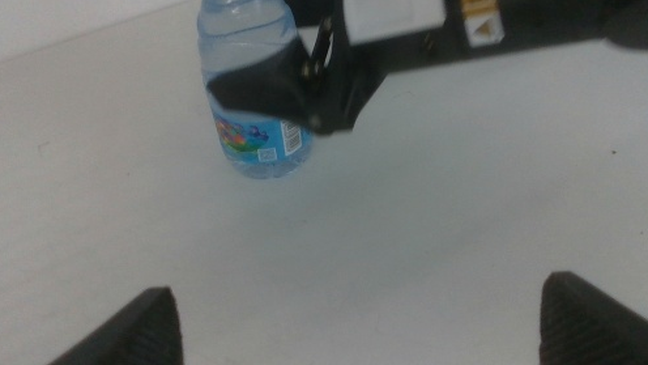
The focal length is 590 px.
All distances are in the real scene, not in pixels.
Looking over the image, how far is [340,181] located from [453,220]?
8.6cm

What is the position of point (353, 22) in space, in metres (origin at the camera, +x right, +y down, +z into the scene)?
(0.014, -0.076, 0.281)

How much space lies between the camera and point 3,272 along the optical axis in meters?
0.39

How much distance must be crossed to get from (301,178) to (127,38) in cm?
25.0

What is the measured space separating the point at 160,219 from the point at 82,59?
21.6 cm

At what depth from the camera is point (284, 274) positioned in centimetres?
37.5

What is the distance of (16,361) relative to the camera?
1.150ft

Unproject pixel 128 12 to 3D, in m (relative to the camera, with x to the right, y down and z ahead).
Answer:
(-0.181, -0.158, 0.556)

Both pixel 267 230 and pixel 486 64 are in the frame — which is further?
pixel 486 64

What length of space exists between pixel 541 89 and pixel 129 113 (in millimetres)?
335

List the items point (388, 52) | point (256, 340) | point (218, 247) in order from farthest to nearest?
1. point (218, 247)
2. point (256, 340)
3. point (388, 52)

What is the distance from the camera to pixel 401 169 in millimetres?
428

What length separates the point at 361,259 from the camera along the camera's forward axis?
0.38 m

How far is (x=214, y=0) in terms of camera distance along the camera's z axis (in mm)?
316

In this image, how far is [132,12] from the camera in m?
0.56

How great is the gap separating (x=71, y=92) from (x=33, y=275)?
0.18m

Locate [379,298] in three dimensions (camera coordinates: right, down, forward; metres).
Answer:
(0.034, 0.070, 0.358)

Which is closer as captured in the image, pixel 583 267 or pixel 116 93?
pixel 583 267

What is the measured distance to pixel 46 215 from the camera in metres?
0.42

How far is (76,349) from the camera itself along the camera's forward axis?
0.306 ft

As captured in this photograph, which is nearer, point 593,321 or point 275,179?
point 593,321

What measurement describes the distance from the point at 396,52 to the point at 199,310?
195 millimetres

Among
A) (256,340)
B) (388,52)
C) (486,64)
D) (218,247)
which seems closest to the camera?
(388,52)
